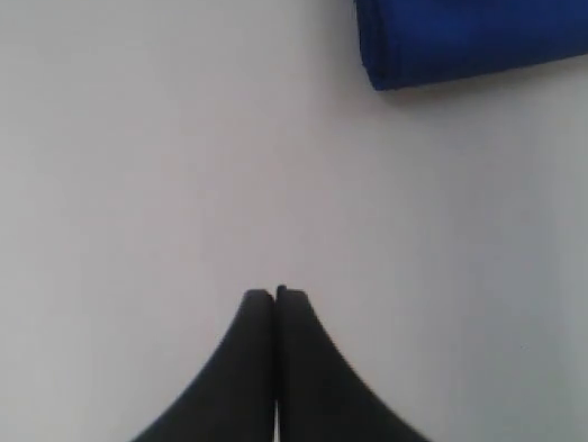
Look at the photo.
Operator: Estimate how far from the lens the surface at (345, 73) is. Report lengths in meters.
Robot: Close to 0.261 m.
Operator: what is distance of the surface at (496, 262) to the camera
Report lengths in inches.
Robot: About 11.6 in from the camera.
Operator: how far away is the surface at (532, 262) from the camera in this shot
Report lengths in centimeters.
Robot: 29.8 cm.
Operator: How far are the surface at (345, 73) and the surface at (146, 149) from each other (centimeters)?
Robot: Somewhere around 10.0 cm.
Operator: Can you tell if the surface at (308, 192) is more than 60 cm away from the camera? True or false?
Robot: false
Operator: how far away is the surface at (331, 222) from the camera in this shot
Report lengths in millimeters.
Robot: The surface at (331, 222) sits about 271 mm away.
